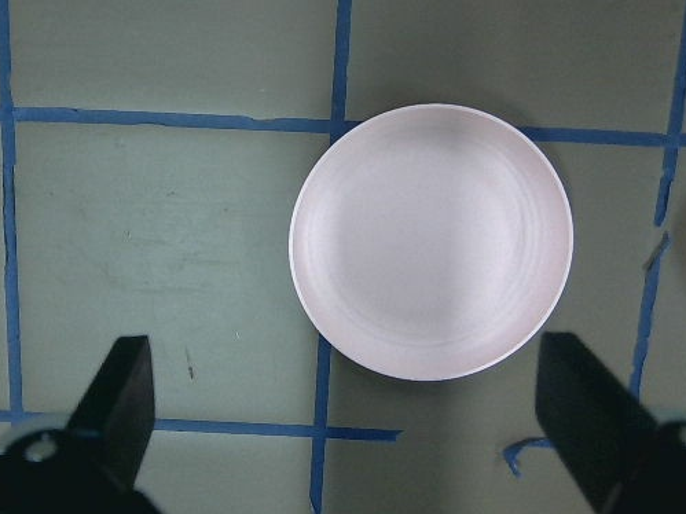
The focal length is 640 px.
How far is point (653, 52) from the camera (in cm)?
44.7
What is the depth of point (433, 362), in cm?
47.2
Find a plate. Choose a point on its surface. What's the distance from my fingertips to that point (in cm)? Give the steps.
Where the fingertips would meet: pixel (343, 351), depth ≈ 15.9 cm
Plate: pixel (432, 242), depth ≈ 47.0 cm
Forward = object depth - fingertip depth = 47.0 - 15.9 = 31.1 cm
Right of the fingertips ≈ 8.7 cm
Down from the fingertips ≈ -0.4 cm
Distance = sqrt(forward^2 + right^2 + down^2) = sqrt(31.1^2 + 8.7^2 + (-0.4)^2) = 32.3 cm
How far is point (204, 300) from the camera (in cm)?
48.5
